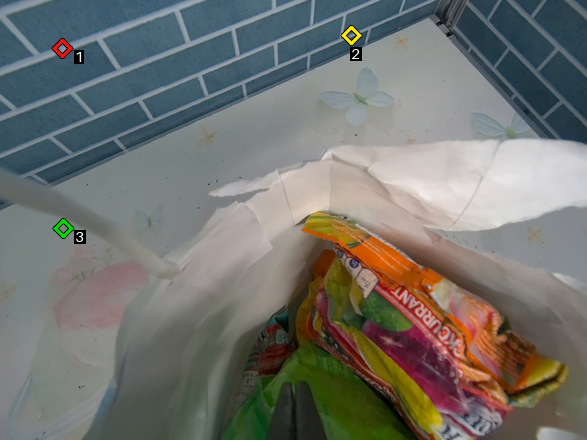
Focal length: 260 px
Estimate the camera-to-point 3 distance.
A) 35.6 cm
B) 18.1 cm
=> A
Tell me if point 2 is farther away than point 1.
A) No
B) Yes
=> B
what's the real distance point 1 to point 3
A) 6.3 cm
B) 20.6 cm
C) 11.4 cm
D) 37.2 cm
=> B
